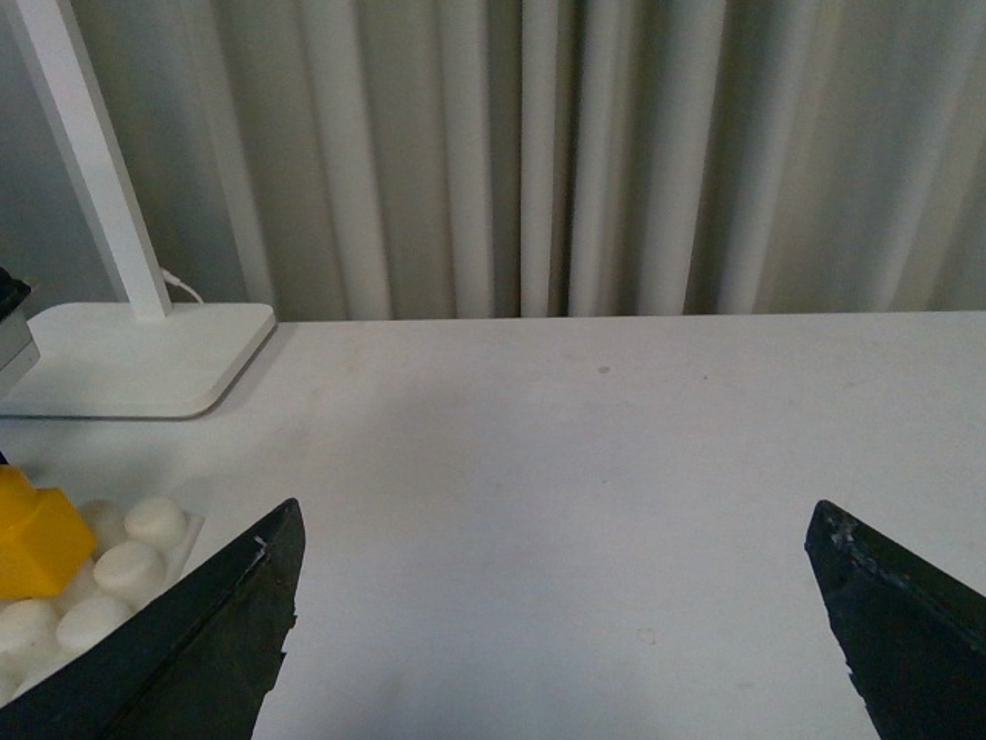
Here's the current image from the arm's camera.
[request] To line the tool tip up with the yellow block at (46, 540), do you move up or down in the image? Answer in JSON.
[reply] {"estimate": "down"}
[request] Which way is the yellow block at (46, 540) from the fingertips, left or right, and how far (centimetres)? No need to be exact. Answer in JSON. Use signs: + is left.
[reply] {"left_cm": 19}
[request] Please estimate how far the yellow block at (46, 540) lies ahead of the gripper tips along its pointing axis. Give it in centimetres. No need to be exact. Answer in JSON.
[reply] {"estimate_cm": 11}
